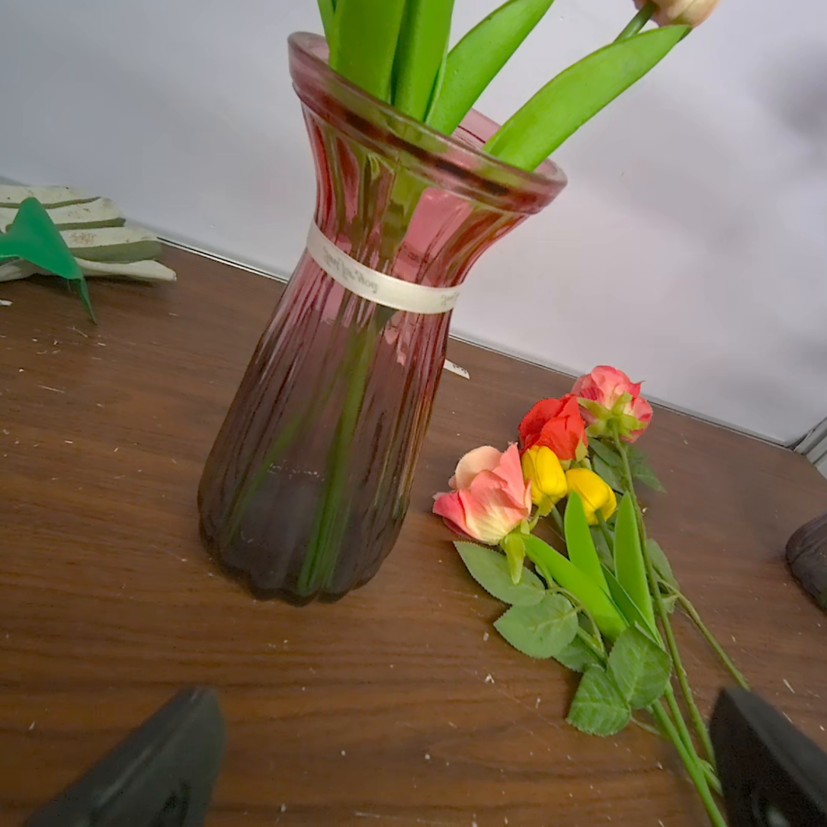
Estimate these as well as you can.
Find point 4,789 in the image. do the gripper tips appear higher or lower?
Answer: higher
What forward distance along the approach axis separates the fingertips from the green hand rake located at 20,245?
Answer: ~25.0 centimeters
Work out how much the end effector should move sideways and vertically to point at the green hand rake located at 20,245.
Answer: left by 26.0 centimeters, up by 3.2 centimeters
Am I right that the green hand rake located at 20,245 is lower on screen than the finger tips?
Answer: no
